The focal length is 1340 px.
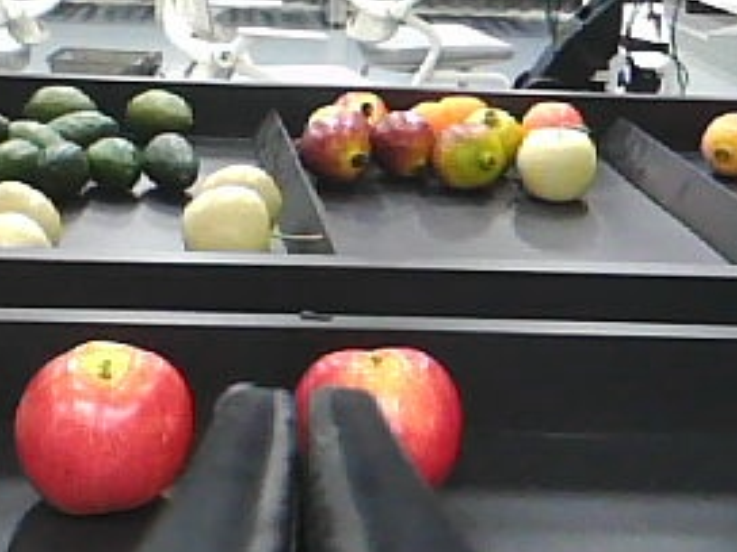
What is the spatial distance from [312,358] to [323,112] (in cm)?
63.9

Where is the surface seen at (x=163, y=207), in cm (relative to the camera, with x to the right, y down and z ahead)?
(-20.4, -6.8, 132.4)

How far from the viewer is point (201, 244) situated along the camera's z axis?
108.1 cm

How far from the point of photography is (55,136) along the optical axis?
1379 mm

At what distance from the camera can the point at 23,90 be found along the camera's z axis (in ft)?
5.230

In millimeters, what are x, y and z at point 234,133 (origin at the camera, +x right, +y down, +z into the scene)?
(-164, -172, 1617)

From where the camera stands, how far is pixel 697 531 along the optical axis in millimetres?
773

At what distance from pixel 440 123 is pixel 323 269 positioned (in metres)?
0.566

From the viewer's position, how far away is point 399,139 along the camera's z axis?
4.722 feet

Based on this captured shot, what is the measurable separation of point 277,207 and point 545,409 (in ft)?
1.201

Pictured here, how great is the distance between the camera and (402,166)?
144.7 centimetres

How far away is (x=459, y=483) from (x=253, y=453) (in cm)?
72.2

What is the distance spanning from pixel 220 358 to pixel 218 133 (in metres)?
0.800

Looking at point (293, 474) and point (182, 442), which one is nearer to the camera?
point (293, 474)

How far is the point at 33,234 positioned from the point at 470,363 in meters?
0.356

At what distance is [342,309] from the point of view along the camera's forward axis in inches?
37.82

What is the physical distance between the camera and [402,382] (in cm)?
75.6

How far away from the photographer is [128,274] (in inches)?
36.93

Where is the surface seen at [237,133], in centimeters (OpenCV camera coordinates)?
(-16.1, -17.2, 161.7)
